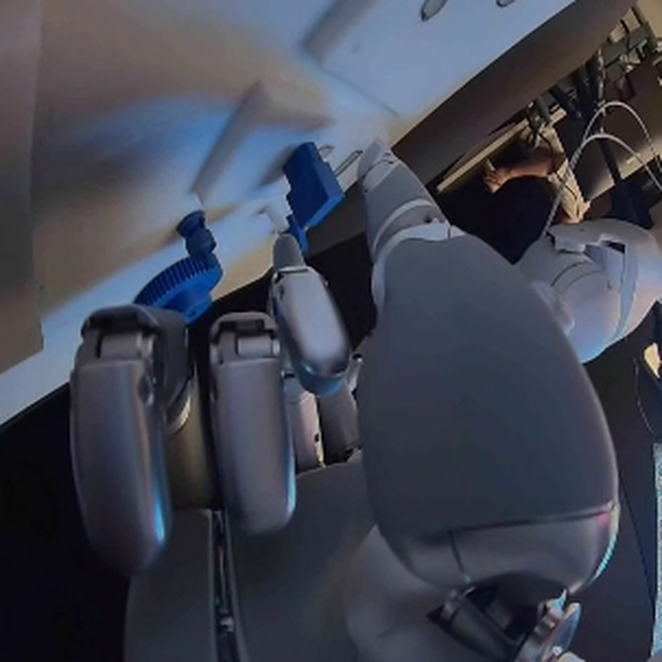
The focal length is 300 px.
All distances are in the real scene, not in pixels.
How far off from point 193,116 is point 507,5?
145 millimetres

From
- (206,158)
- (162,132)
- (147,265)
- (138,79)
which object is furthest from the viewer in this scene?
(147,265)

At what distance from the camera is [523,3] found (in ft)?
0.29

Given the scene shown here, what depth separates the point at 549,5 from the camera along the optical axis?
9.9cm

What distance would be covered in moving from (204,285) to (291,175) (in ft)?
0.29

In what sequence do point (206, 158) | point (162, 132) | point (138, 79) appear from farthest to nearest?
point (206, 158), point (162, 132), point (138, 79)

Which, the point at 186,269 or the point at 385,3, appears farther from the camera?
the point at 186,269

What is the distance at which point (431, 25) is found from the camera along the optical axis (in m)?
0.08

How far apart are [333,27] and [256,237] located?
6.23 inches

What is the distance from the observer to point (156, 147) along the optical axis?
7.8 centimetres

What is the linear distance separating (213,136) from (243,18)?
0.04 metres

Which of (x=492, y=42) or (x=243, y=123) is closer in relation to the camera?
(x=243, y=123)

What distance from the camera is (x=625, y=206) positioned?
1.378ft

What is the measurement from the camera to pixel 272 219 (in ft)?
0.62

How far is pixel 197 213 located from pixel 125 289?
2.24 inches

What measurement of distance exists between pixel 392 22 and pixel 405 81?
47 mm

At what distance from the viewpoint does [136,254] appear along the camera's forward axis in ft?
0.40

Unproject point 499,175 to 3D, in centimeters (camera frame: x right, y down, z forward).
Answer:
(90.9, -66.9, 133.0)

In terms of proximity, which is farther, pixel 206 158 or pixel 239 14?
pixel 206 158

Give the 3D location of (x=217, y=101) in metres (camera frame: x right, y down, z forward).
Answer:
(-0.038, -0.056, 0.078)

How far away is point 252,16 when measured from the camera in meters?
0.06

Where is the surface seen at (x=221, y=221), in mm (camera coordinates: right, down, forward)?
(-63, -48, 158)

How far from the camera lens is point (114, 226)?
95 mm
